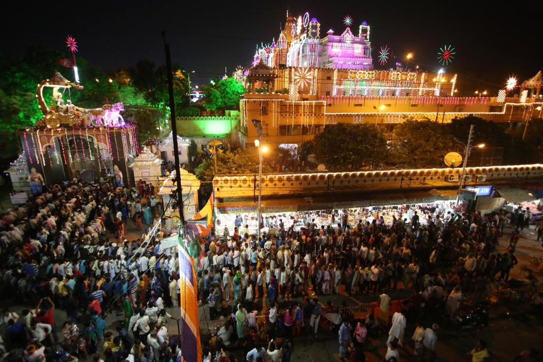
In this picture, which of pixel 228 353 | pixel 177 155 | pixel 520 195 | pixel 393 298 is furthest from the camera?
pixel 520 195

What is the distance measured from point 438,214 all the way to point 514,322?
6.39 metres

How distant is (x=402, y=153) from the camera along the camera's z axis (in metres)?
21.8

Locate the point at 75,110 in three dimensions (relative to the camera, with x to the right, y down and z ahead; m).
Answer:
(-14.29, -5.12, 20.48)

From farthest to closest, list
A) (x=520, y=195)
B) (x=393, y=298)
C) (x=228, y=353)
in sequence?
(x=520, y=195), (x=393, y=298), (x=228, y=353)

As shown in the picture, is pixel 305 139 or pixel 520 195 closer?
pixel 520 195

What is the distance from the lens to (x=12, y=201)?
57.0 ft

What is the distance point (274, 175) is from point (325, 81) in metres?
35.0

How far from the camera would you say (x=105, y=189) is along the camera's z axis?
1678cm

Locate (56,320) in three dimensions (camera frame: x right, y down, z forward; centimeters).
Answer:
(-666, 433, 878)

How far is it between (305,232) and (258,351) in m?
6.47

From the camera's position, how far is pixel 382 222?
46.3ft

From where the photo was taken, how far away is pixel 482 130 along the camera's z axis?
23.0 meters

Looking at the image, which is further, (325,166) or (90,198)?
(325,166)

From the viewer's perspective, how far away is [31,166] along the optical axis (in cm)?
2002

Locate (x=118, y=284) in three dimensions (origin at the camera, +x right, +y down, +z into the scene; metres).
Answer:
(-4.75, 3.21, 8.80)

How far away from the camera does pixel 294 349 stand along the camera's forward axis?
7.94m

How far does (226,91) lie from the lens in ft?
145

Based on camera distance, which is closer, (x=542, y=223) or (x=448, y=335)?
(x=448, y=335)

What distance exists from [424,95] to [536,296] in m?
45.4

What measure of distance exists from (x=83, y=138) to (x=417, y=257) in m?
24.1

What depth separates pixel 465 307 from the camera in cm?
920

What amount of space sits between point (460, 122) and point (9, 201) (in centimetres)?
3451
